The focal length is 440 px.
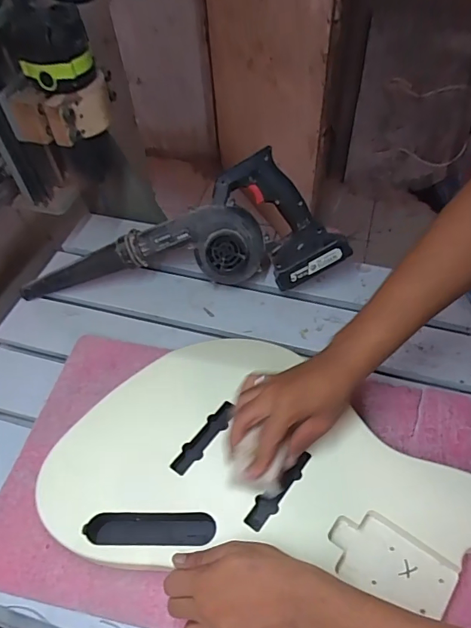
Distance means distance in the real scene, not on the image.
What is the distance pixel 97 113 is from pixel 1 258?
448 mm

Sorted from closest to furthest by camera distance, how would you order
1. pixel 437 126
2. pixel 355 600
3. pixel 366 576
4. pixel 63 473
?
1. pixel 355 600
2. pixel 366 576
3. pixel 63 473
4. pixel 437 126

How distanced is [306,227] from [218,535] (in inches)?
16.67

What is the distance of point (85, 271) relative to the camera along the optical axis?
0.68 metres

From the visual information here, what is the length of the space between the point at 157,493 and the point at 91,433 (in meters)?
0.11

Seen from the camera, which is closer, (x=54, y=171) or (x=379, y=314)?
(x=379, y=314)

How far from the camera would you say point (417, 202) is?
6.749 feet

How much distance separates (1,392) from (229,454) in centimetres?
34.3

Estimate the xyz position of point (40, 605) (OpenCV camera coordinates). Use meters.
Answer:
(-0.204, 0.307, 0.423)

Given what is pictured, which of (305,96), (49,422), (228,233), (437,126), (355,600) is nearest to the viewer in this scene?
(355,600)

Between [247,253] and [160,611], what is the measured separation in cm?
46.4

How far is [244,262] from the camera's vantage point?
0.66 metres

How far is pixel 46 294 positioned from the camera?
2.350 ft

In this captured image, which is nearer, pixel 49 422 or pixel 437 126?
pixel 49 422

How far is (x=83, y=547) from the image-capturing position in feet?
1.35

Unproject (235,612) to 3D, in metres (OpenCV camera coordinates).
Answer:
(-0.001, 0.259, 0.344)

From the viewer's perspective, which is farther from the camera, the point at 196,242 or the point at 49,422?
the point at 196,242

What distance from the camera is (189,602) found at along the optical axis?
363 millimetres

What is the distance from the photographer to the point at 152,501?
447 mm

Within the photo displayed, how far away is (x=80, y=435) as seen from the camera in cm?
49.2

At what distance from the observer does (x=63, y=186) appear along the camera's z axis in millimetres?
699

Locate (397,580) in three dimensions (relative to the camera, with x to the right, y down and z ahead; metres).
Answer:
(0.161, 0.266, 0.396)

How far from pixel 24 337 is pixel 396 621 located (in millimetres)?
600
